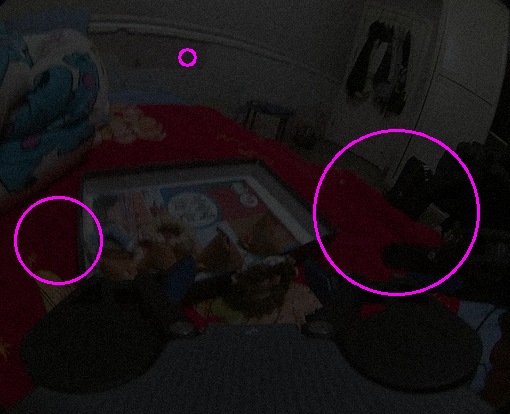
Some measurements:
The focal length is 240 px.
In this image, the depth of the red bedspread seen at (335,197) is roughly 0.488m.
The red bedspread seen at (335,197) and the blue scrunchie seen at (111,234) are 0.426m apart.
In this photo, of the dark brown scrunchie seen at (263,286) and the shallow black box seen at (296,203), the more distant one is the shallow black box.
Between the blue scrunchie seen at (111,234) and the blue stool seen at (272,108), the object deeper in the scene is the blue stool.
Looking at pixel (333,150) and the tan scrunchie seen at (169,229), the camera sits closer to the tan scrunchie seen at (169,229).
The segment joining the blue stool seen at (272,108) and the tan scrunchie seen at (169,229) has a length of 1.223m.
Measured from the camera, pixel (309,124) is 2.508m away.
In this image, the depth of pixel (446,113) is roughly 1.423m.
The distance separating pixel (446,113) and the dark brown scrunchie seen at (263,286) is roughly 2.224m.
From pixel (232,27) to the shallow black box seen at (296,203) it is 1.363m.
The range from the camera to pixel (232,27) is 1.181m.
